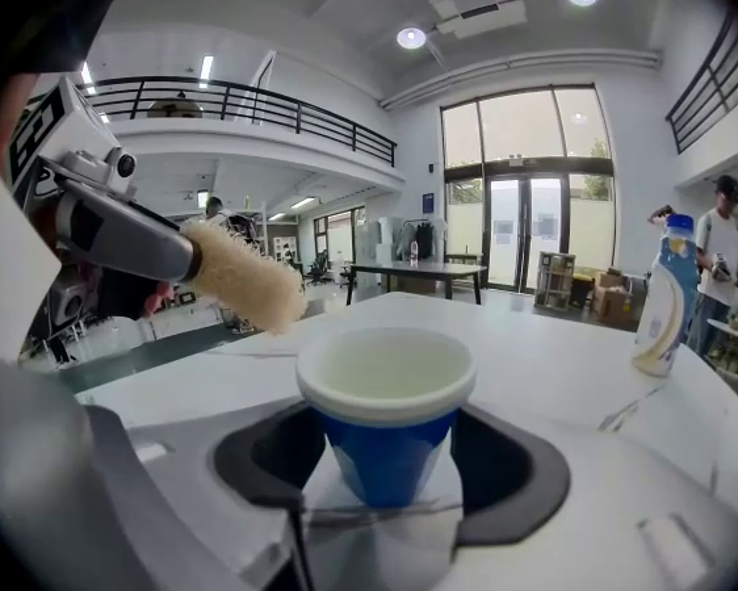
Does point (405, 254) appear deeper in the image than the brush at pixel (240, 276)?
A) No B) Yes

B

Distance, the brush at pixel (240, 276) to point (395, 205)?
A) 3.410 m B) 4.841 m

B

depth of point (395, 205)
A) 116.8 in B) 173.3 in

B

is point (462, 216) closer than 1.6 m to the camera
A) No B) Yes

A

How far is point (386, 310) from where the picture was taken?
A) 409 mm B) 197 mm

A

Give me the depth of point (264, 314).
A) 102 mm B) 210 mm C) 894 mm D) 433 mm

A

